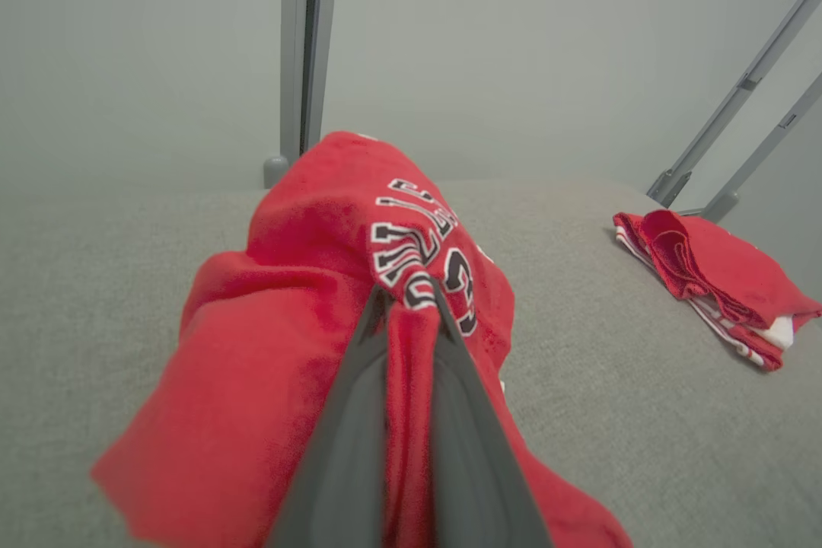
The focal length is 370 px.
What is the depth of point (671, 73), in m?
0.805
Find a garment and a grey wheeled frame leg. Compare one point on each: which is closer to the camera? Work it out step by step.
Garment: at (721, 275), depth ≈ 32.8 cm
Grey wheeled frame leg: at (274, 162), depth ≈ 57.9 cm
Depths: 32.8 < 57.9
Answer: garment
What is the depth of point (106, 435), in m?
0.154
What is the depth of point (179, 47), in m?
0.433
